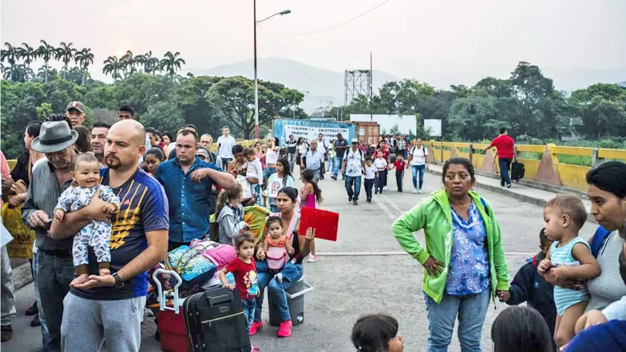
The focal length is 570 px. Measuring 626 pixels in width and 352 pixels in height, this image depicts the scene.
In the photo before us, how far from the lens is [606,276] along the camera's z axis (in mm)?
2781

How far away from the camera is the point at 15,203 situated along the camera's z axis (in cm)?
563

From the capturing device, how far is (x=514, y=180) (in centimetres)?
1997

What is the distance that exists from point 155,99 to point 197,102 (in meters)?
5.38

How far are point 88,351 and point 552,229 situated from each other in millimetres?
2755

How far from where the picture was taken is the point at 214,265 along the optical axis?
15.9 feet

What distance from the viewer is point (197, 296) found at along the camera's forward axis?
399 centimetres

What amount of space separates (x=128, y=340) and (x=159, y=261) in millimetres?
486

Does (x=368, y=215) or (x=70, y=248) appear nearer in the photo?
(x=70, y=248)

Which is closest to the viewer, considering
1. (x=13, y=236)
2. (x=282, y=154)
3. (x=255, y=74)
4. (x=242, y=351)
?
(x=242, y=351)

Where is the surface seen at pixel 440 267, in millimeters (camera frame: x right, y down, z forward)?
(890, 633, 4000)

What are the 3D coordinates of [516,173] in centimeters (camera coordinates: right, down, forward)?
(681, -8, 1928)

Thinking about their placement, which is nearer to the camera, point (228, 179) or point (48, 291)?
point (48, 291)

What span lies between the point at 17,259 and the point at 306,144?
60.2 feet

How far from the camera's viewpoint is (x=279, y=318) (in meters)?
5.99

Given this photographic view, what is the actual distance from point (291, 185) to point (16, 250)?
4697mm

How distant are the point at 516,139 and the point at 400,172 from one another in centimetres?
3819

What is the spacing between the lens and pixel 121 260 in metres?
3.35

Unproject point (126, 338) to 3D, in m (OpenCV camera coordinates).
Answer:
(-1.09, 0.95, 3.36)

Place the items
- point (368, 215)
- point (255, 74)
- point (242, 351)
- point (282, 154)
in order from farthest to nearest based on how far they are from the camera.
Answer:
1. point (255, 74)
2. point (282, 154)
3. point (368, 215)
4. point (242, 351)

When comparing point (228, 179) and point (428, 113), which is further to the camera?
point (428, 113)

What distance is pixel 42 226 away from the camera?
4.19 meters

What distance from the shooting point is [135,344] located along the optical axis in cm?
344
